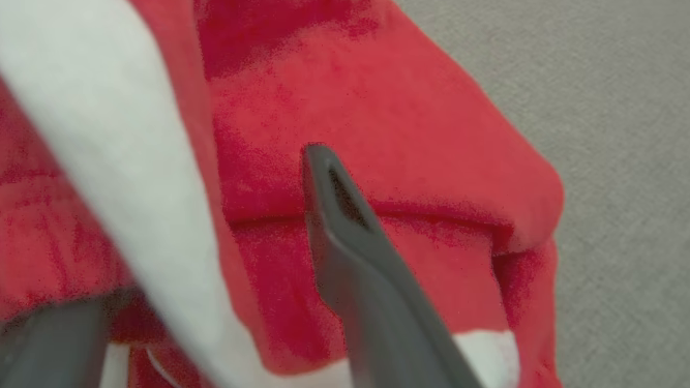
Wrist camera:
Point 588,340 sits 190 mm from the camera.
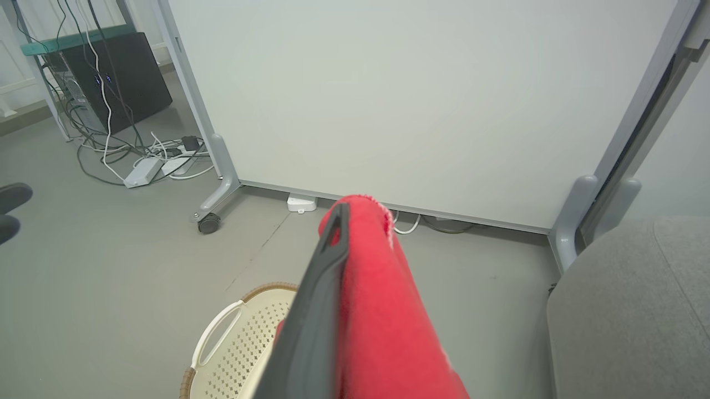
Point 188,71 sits 696 mm from the camera.
